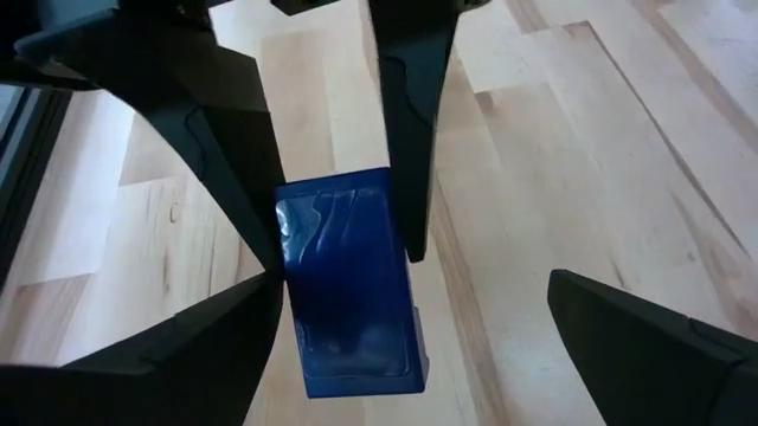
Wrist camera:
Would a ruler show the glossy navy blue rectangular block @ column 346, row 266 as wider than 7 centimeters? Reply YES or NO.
NO
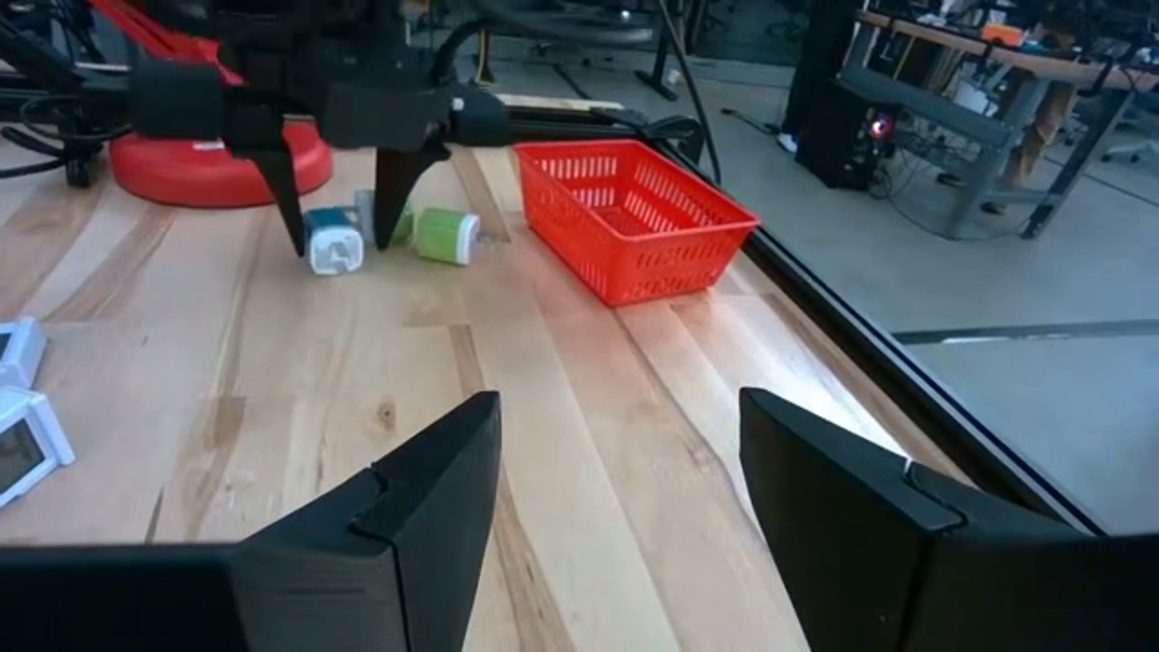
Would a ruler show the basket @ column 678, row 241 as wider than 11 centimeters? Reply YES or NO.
YES
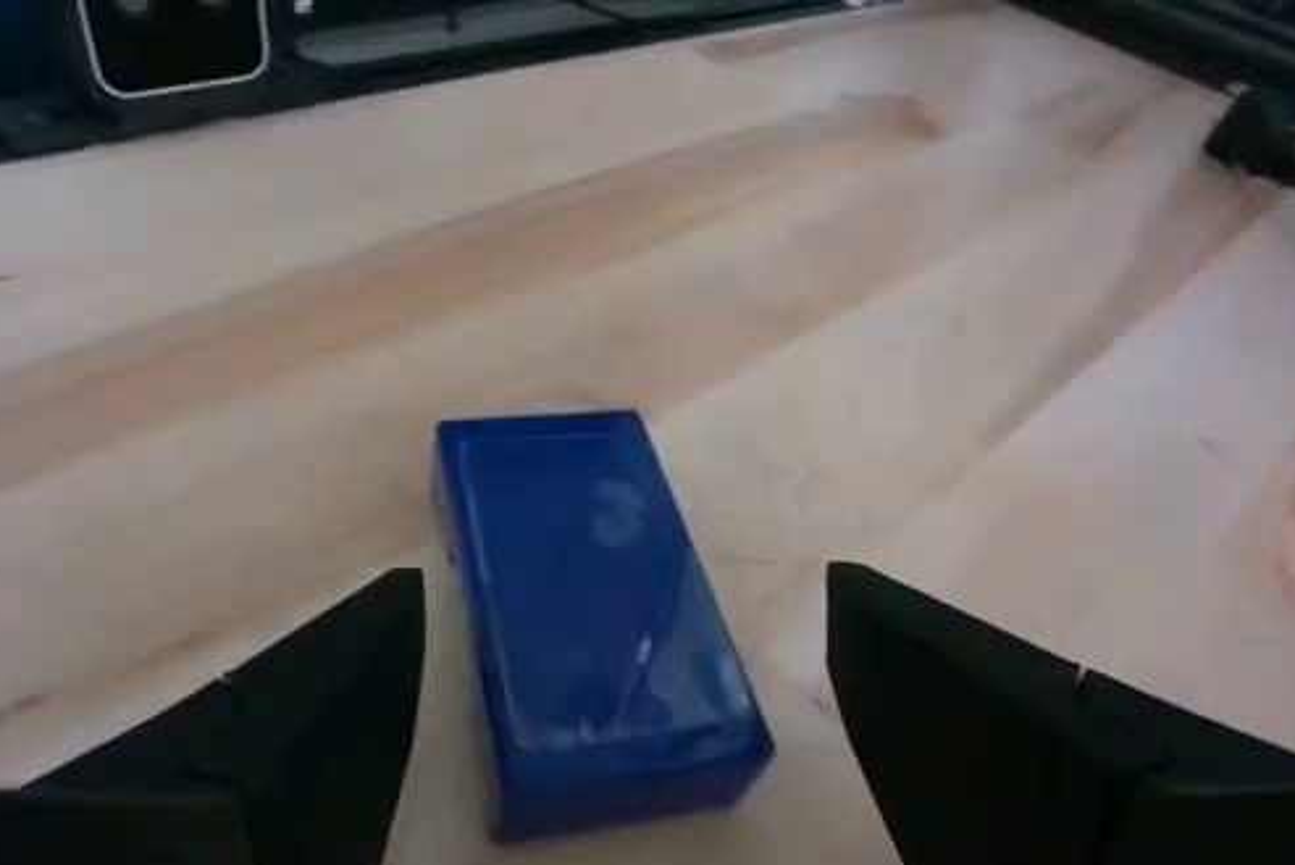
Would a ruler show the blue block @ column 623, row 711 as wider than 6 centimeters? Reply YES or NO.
NO
